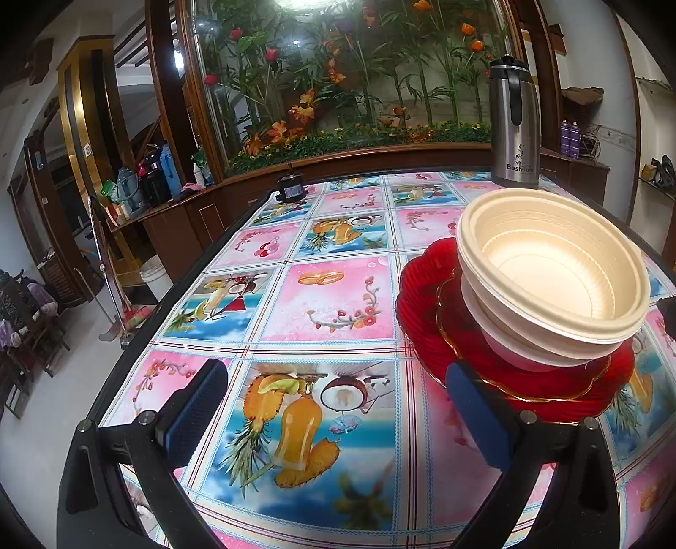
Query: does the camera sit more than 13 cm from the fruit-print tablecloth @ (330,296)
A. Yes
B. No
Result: A
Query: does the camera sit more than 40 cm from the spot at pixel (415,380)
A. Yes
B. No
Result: B
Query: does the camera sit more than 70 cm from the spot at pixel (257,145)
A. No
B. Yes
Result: B
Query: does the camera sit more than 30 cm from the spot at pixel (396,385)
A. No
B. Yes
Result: A
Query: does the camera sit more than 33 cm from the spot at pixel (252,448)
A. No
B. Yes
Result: A
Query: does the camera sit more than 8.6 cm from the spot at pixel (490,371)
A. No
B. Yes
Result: B
